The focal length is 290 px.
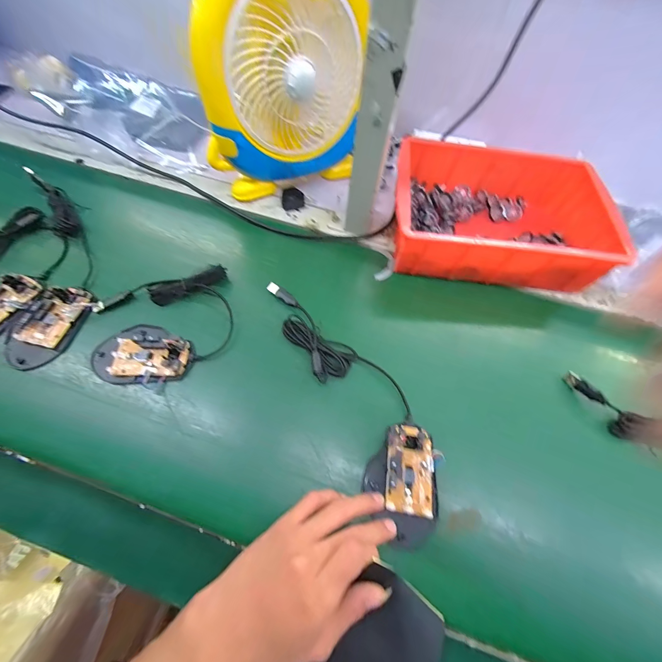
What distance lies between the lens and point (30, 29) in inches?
27.19

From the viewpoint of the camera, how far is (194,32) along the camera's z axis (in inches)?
12.51

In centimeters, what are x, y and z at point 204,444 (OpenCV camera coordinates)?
(-14.7, 13.1, 33.8)

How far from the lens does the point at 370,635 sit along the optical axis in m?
0.241

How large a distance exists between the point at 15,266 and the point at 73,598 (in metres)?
0.476

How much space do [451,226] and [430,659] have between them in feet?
1.578

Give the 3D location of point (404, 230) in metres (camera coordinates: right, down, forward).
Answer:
(0.091, -0.123, 0.358)

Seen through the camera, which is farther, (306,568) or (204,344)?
(204,344)

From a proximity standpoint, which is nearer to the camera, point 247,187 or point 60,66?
point 247,187

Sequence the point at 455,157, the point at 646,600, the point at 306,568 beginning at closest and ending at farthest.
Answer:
1. the point at 306,568
2. the point at 646,600
3. the point at 455,157

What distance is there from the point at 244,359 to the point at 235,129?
311 millimetres

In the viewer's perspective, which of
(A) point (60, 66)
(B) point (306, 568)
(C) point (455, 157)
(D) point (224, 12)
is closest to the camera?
(B) point (306, 568)

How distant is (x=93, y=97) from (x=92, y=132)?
0.559ft

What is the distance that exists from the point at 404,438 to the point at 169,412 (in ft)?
0.831

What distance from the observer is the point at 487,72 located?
15.50 inches

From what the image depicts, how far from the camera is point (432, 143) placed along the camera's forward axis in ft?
1.471

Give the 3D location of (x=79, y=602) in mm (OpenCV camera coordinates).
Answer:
(-341, 369, 396)

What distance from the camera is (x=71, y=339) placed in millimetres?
348

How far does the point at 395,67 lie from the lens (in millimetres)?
272

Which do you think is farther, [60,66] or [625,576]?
[60,66]

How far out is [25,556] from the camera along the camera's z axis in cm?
59.0

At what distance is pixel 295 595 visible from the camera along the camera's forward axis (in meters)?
0.200

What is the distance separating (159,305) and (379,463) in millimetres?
323
